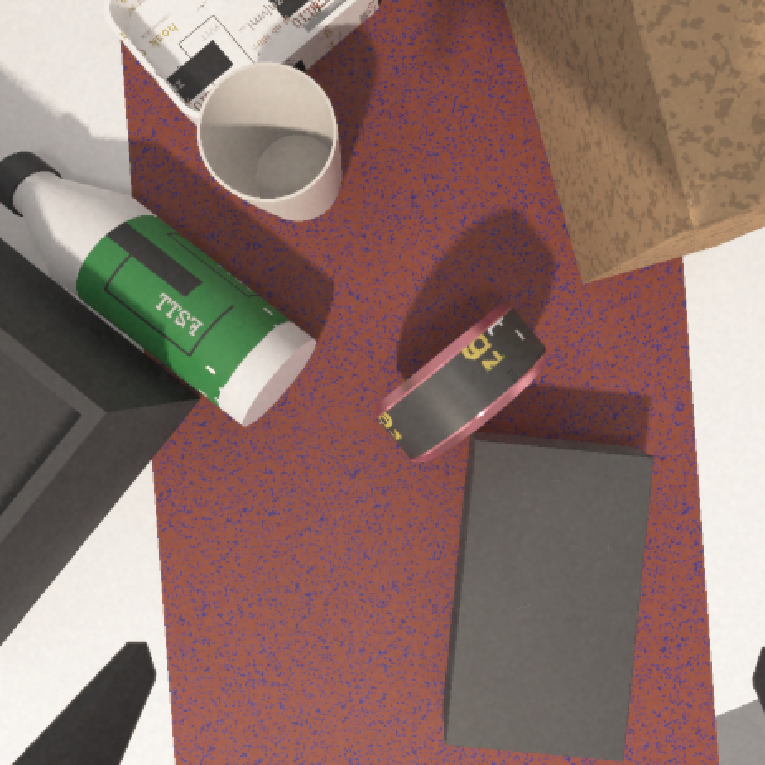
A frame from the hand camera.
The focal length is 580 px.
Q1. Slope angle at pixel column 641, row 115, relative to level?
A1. 90 degrees.

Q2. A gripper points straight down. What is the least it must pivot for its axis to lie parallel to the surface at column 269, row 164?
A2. 89 degrees.

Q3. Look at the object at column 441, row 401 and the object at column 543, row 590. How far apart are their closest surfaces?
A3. 0.4 in.

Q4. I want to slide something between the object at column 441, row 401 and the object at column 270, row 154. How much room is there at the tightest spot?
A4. 3.7 in.

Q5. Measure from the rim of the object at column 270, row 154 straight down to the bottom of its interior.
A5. 2.4 in.

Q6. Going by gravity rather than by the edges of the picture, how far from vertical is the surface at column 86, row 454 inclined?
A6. 0 degrees.

